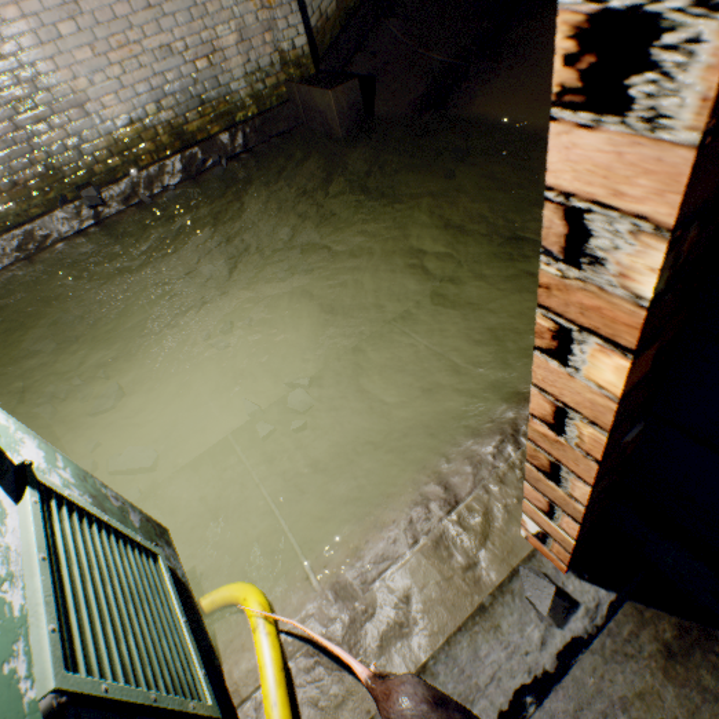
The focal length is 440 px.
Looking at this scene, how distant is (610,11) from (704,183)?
219mm

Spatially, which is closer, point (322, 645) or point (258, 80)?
point (322, 645)

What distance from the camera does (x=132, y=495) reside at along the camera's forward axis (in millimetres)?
2607

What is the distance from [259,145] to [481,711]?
5060 millimetres

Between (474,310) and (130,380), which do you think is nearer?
(474,310)

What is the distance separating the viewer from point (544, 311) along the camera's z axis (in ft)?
2.53

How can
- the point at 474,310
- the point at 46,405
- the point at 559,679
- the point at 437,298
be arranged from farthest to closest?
the point at 46,405, the point at 437,298, the point at 474,310, the point at 559,679

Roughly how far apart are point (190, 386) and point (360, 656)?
88.8 inches

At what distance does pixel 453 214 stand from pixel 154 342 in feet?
9.04

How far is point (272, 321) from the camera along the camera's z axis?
347 cm

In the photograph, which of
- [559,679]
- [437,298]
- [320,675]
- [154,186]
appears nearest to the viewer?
[559,679]

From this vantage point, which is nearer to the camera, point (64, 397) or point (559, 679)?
point (559, 679)

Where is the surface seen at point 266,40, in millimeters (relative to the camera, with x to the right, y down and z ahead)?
(-939, -3266, 4465)

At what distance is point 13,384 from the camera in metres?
3.36

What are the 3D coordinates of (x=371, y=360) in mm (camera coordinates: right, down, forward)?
(81, 1, 2758)

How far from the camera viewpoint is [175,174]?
454cm

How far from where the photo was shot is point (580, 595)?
1389mm

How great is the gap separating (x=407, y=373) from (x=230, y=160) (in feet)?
11.3

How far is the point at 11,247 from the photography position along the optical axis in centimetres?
409

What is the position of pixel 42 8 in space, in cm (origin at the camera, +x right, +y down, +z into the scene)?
(-247, -275, 348)

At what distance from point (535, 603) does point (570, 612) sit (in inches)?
4.4

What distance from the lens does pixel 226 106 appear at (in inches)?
180

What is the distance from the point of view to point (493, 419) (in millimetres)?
1951
